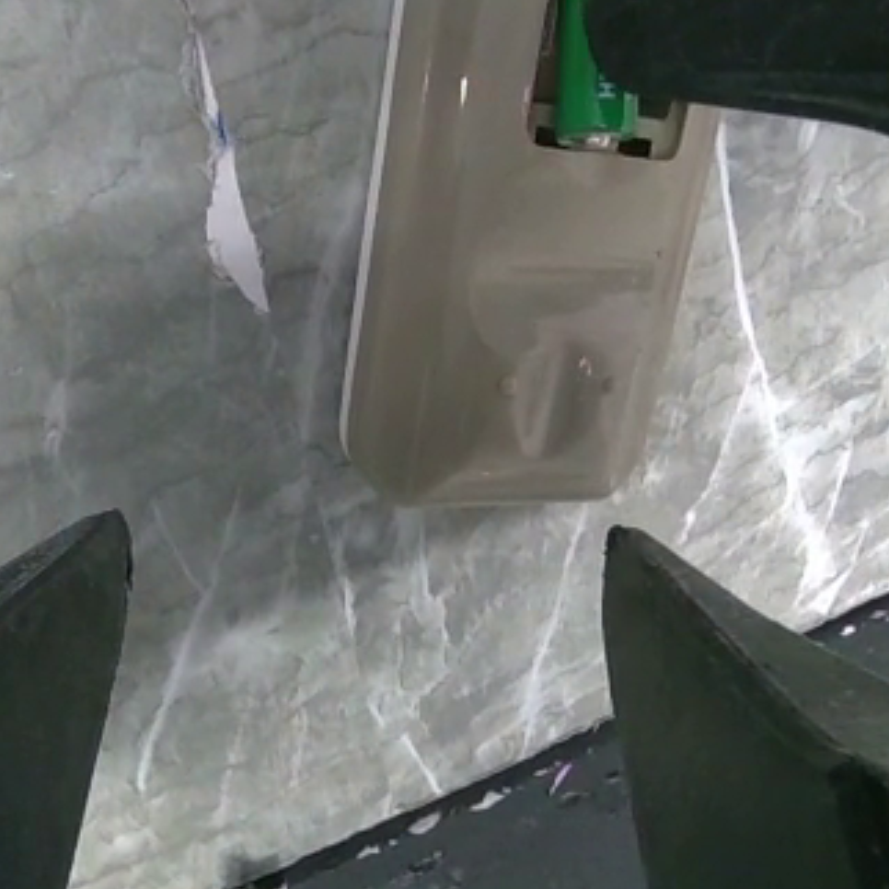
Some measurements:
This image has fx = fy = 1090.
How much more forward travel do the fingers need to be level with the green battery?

Approximately 33 mm.

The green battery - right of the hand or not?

Yes.

